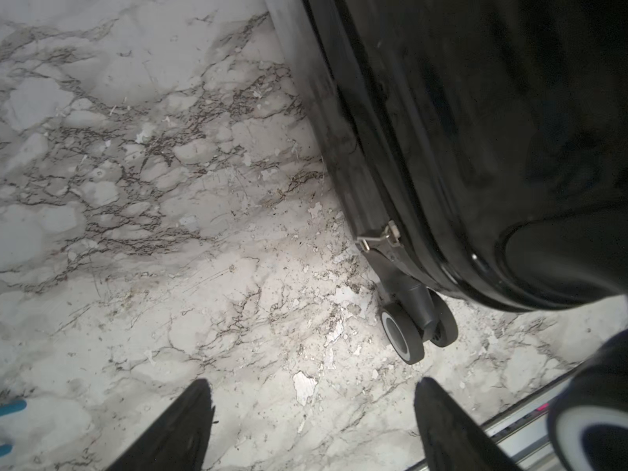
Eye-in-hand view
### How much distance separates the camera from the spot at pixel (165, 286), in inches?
It's roughly 9.6 in from the lens.

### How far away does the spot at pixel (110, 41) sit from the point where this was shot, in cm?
That's 24.8 cm.

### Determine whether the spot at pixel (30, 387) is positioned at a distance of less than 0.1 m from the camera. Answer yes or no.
no

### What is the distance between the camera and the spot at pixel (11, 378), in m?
Its depth is about 0.219 m.

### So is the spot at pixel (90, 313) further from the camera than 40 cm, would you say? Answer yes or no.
no

